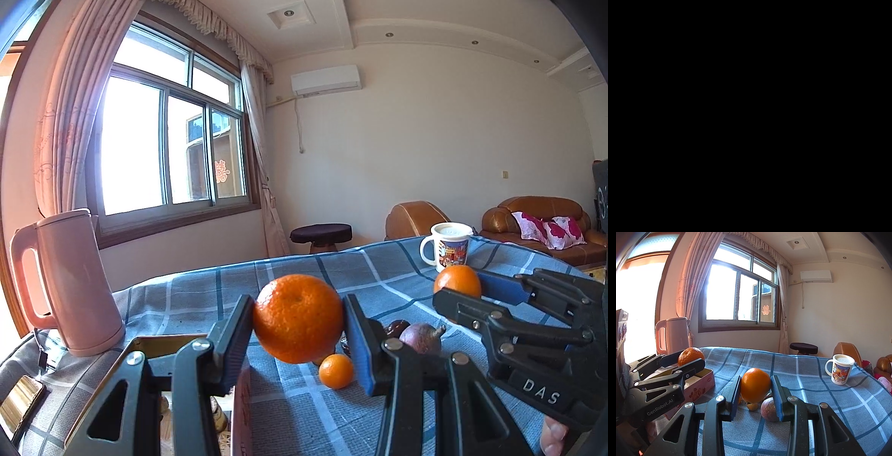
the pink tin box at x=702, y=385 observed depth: 24.9 centimetres
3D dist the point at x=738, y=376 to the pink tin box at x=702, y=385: 19.5 centimetres
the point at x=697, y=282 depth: 84.2 centimetres
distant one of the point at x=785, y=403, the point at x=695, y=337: the point at x=695, y=337
